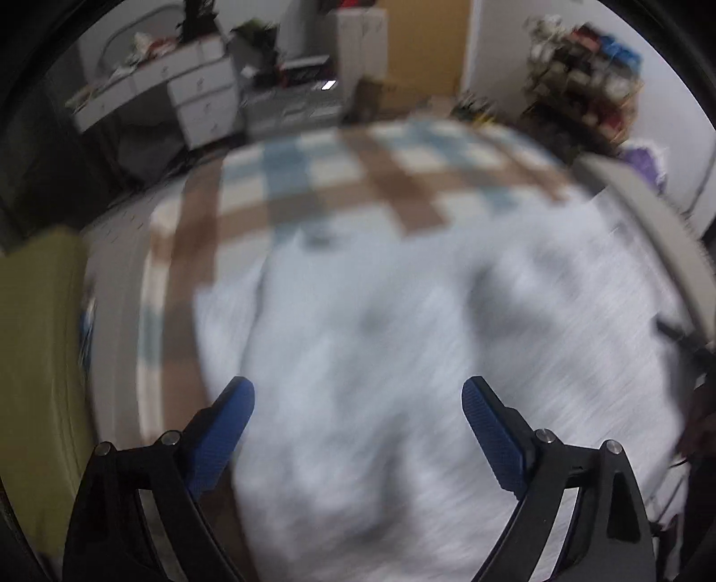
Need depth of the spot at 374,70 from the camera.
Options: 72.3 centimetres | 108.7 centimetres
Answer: 108.7 centimetres
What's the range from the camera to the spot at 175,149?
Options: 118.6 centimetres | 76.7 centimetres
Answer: 118.6 centimetres
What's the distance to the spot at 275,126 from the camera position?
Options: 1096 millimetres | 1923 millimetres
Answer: 1096 millimetres
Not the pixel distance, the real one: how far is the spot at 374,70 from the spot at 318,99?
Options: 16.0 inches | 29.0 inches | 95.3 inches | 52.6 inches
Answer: 16.0 inches
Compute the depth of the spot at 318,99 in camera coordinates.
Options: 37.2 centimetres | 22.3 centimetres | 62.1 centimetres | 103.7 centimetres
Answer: 103.7 centimetres
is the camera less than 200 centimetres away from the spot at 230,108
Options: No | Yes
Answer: Yes
